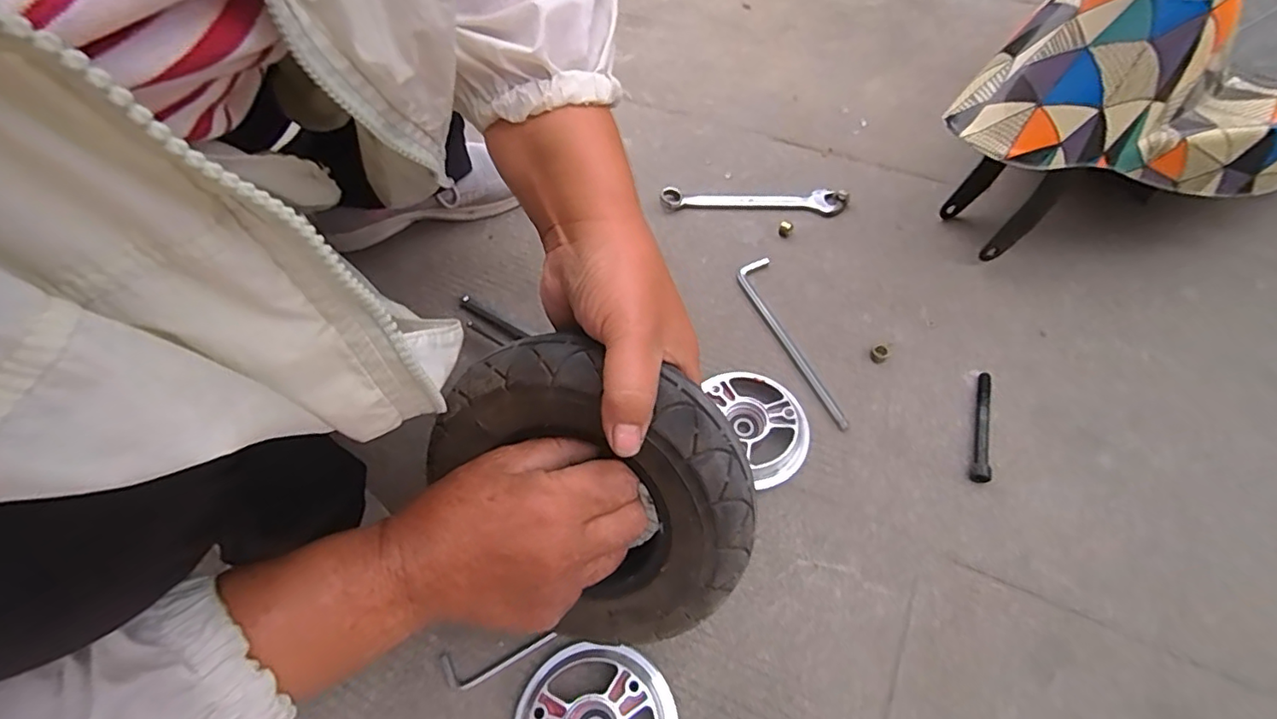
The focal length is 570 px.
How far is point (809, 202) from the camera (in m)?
0.623
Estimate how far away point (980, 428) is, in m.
0.469
